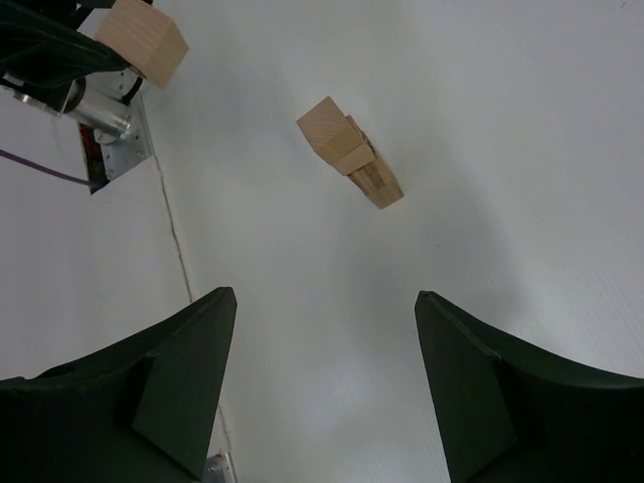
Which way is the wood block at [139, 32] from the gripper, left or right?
left
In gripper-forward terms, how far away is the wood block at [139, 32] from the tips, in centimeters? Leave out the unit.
13.6
